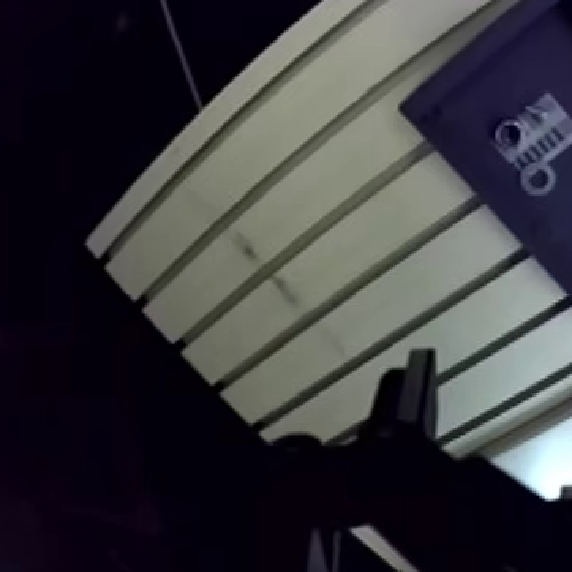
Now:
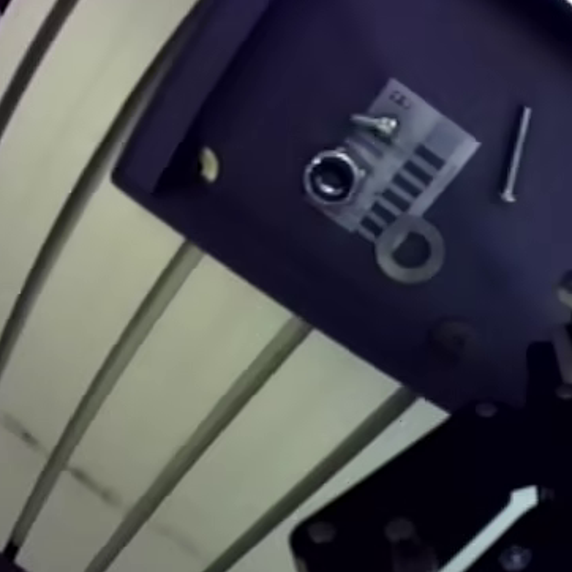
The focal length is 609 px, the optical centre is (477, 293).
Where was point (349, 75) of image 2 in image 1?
[527, 86]
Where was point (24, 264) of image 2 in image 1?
[299, 140]
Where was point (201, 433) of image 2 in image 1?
[379, 264]
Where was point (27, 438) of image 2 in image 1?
[248, 252]
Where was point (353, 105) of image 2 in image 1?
[525, 100]
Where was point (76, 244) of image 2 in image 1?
[343, 136]
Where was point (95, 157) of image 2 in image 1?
[369, 91]
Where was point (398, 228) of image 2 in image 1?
[534, 166]
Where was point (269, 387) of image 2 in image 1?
[436, 240]
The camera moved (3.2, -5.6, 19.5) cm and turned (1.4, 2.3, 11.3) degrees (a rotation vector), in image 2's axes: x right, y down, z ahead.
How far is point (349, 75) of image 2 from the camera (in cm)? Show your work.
In image 1: (527, 86)
Lens distortion: too large to triangulate
Depth ≈ 18.2 cm
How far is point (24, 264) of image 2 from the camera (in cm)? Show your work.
In image 1: (299, 140)
Lens distortion: too large to triangulate
Depth ≈ 20.0 cm
